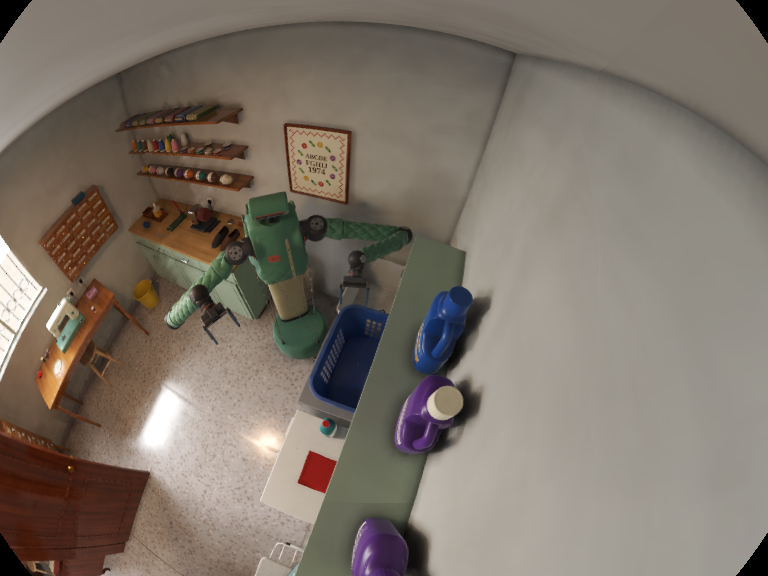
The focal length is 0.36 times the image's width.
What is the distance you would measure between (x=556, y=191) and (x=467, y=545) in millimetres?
542

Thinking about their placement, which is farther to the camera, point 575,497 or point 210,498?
point 210,498

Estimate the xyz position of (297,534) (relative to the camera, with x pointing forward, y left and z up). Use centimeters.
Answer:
(148.1, 68.9, -196.4)

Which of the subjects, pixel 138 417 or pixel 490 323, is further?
pixel 138 417

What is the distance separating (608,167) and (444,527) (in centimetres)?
57.5

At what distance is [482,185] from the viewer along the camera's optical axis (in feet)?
3.63

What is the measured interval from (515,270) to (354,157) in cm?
137.1

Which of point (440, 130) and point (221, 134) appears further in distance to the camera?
point (221, 134)

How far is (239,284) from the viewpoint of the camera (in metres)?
2.06

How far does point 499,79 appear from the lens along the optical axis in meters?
0.95

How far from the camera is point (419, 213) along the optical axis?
173.0 cm

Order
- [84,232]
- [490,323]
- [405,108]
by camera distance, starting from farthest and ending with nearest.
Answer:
[84,232]
[405,108]
[490,323]

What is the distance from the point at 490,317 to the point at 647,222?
1.361 ft

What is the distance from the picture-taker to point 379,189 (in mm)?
1674

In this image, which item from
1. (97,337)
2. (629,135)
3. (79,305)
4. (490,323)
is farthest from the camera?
(97,337)

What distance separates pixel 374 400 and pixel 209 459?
2.16 m

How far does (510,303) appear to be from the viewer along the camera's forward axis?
462 millimetres

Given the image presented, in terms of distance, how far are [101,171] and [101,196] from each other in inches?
11.51

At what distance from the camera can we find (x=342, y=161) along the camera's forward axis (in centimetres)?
156.3

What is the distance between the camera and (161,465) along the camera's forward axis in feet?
5.05

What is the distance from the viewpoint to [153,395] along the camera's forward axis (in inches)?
75.10

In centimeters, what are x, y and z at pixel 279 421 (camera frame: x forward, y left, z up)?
(205.4, 90.0, -115.0)

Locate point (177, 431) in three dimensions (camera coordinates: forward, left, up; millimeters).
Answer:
(1780, 1906, -1325)
